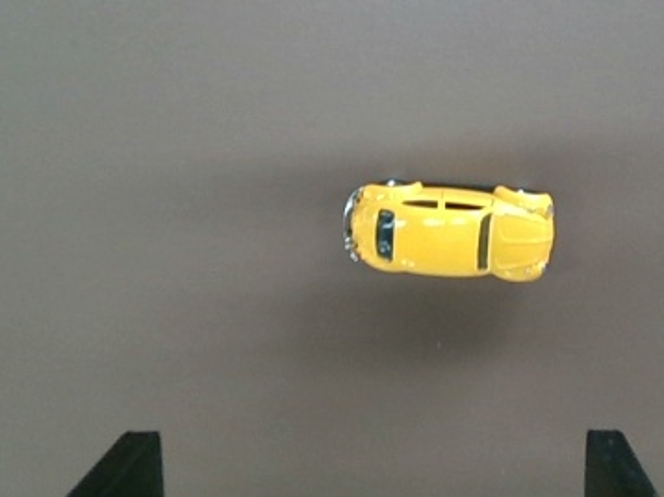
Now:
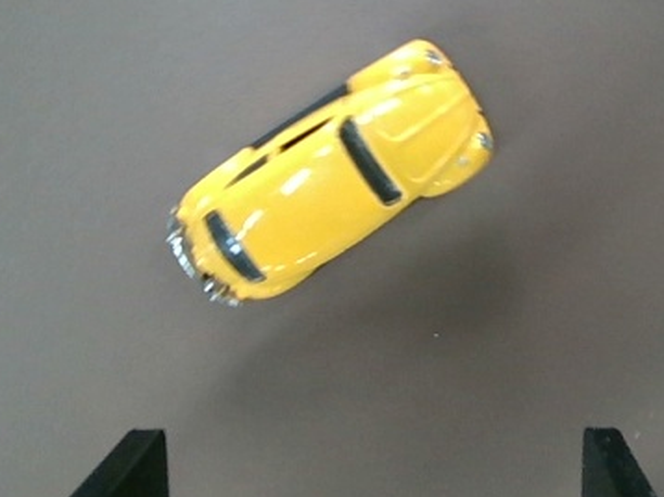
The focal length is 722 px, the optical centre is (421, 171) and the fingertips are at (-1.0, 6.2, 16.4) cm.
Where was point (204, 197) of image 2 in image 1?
[385, 197]
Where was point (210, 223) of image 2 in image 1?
[381, 213]
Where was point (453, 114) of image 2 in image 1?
[539, 245]
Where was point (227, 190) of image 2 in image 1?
[403, 205]
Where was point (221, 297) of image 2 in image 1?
[350, 249]
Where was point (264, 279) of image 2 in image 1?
[388, 260]
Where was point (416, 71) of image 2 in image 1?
[536, 212]
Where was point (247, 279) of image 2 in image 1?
[378, 253]
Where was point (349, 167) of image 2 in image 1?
[476, 239]
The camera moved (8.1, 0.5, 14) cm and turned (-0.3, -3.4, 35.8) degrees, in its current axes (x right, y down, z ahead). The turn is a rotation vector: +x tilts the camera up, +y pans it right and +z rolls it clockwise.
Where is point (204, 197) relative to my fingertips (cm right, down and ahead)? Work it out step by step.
Match in image 1: (385, 197)
Lens distortion: small
Corrected for the turn = (385, 197) rotated by (0.3, 3.4, -35.8) degrees = (446, 197)
Parallax in x = 446 - 204 = 242 px
Pixels from centre = 446 - 421 = 25 px
Depth = (focal length * move right - pixels from centre * move ahead) / parallax = (722 * 8.1 - 25 * 14) / 242 = (5848.2 - 350) / 242 = 5498.2 / 242 = 22.7 cm
Right of the camera = (x - centre x) * depth / focal length = (204 - 421) * 22.7 / 722 = -6.8 cm
Down from the camera = (y - centre y) * depth / focal length = (197 - 171) * 22.7 / 722 = 0.8 cm
Offset = (right, down, depth) - fingertips = (-6.8, 0.8, 22.7) - (-1.0, 6.2, 16.4) = (-5.8, -5.4, 6.3) cm
Between the fingers? no
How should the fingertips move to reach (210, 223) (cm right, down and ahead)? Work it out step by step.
Match in image 1: (381, 213)
Lens distortion: small
Corrected for the turn = (381, 213) rotated by (0.3, 3.4, -35.8) degrees = (452, 212)
Parallax in x = 452 - 210 = 242 px
Pixels from centre = 452 - 421 = 31 px
Depth = (focal length * move right - pixels from centre * move ahead) / parallax = (722 * 8.1 - 31 * 14) / 242 = (5848.2 - 434) / 242 = 5414.2 / 242 = 22.4 cm
Right of the camera = (x - centre x) * depth / focal length = (210 - 421) * 22.4 / 722 = -6.5 cm
Down from the camera = (y - centre y) * depth / focal length = (223 - 171) * 22.4 / 722 = 1.6 cm
Offset = (right, down, depth) - fingertips = (-6.5, 1.6, 22.4) - (-1.0, 6.2, 16.4) = (-5.5, -4.6, 6.0) cm
Between the fingers? no
